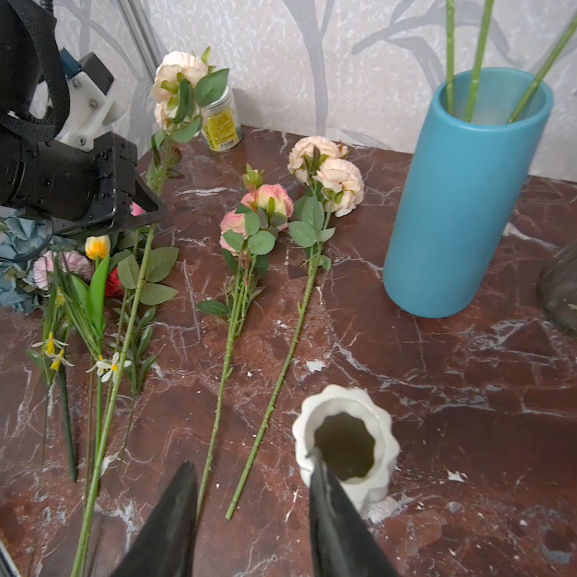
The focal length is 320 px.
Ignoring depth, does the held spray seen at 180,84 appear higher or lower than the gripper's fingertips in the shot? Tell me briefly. The held spray seen at 180,84 is higher in the shot.
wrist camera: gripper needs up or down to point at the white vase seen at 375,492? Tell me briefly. Down in the wrist-cam view.
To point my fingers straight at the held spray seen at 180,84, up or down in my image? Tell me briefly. The gripper should go up.
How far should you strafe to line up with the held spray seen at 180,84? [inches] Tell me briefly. Approximately 3.4 inches to the left.
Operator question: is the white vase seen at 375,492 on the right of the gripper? yes
